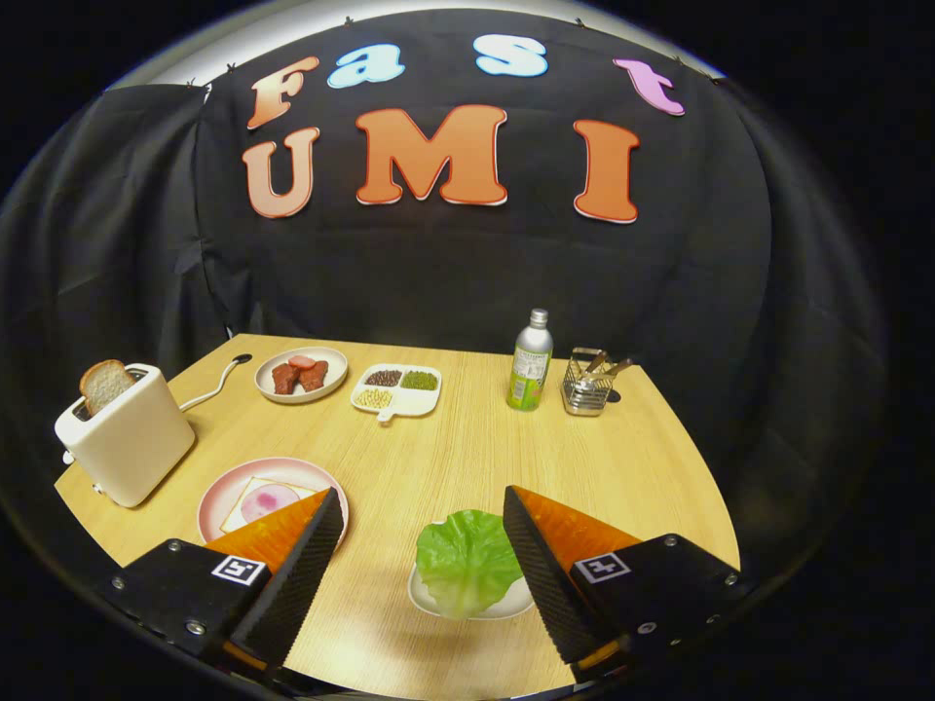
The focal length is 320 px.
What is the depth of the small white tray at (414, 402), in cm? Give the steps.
Real span ≈ 16.7 cm
Opposite edges: (351, 392), (440, 392)
Apparent span = 440 − 351 = 89 px
Depth = focal length × real span ÷ apparent span = 320 × 16.7 ÷ 89 = 60.0 cm
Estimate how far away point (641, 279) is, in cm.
62.8
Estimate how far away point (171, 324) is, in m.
0.886
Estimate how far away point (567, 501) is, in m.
0.348
